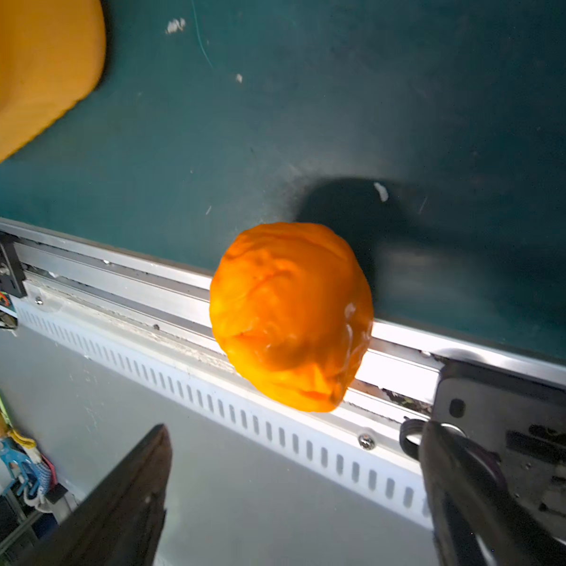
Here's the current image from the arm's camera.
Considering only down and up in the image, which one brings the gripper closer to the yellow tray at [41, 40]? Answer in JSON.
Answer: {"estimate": "up"}
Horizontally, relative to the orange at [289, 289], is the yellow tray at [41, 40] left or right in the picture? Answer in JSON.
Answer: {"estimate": "left"}
